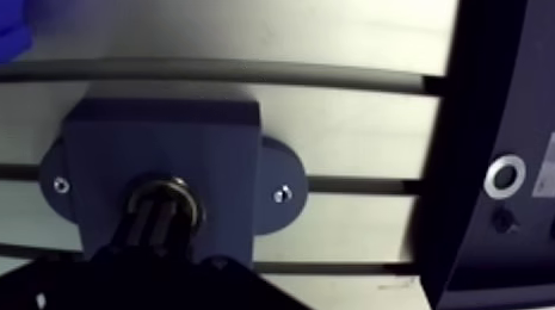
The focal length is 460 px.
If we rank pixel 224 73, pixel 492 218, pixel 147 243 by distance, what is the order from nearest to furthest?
pixel 147 243
pixel 224 73
pixel 492 218

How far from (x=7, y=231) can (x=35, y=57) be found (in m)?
0.10

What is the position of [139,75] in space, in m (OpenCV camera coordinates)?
(-0.057, -0.033, 0.181)

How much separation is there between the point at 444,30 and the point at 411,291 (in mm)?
142

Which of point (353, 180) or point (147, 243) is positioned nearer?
point (147, 243)

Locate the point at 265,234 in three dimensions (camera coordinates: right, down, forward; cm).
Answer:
(-0.5, 3.5, 20.1)

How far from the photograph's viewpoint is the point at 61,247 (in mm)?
211

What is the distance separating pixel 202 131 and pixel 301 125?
0.04 m

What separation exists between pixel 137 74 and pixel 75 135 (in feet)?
0.12

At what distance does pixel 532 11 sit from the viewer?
16.5 centimetres

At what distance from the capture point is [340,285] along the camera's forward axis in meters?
0.23

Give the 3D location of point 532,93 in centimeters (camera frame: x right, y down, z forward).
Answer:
(11.6, -2.9, 18.2)

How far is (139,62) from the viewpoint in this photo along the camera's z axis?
17.9cm

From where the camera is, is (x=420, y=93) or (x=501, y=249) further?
(x=501, y=249)

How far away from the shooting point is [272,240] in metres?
0.22

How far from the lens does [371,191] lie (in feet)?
0.69

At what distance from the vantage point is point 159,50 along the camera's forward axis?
0.563 feet

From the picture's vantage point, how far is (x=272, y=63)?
0.606ft

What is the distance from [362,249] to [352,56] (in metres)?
0.10

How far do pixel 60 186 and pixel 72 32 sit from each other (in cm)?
6.8

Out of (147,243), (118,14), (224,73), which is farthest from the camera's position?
(224,73)

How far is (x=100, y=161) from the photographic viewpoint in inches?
6.57

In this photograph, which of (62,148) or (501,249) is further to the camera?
(501,249)
